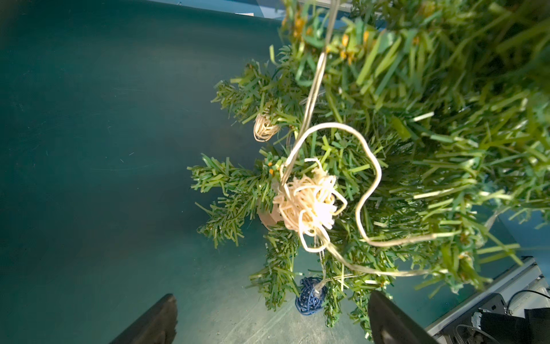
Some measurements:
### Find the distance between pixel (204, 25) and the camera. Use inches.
15.7 inches

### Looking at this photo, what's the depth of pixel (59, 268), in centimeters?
22.4 centimeters

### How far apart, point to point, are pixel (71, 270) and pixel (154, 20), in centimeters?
40.8 centimeters

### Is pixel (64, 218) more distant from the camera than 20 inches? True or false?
False

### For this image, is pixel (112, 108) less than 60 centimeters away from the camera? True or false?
True

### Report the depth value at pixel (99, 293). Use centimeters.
22.9 centimeters

